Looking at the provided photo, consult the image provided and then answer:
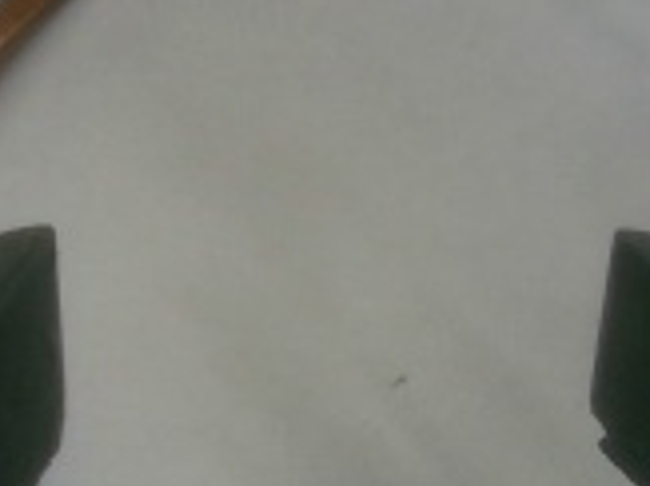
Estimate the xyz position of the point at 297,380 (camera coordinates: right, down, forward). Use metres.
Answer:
(-0.006, 0.029, 0.181)

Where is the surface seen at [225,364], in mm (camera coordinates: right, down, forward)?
(-21, 26, 182)

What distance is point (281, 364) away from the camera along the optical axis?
0.182 meters

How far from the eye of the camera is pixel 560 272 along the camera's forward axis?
0.190 meters

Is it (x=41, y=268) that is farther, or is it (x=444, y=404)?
(x=444, y=404)

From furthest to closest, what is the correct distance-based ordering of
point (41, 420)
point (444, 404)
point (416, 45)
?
point (416, 45) > point (444, 404) > point (41, 420)

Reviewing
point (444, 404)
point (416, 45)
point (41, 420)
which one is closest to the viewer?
point (41, 420)

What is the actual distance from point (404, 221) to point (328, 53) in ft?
0.144

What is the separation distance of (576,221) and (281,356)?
0.070m

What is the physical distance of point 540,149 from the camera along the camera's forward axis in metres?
0.197

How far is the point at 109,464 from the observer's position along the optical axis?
175 mm

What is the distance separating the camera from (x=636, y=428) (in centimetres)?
9.4

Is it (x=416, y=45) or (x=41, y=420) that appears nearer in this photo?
(x=41, y=420)

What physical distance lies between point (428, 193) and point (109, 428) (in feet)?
0.279

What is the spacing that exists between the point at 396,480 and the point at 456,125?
79 mm

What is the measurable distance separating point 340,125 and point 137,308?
0.061 m

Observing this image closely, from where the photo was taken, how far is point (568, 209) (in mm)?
193

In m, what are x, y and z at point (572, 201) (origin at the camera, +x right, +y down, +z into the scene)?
(0.053, -0.009, 0.194)

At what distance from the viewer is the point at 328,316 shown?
18.5cm

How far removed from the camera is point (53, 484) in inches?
6.85

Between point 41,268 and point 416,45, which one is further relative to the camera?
point 416,45

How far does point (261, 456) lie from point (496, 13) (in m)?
0.115

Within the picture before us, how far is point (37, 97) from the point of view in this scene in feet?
0.645
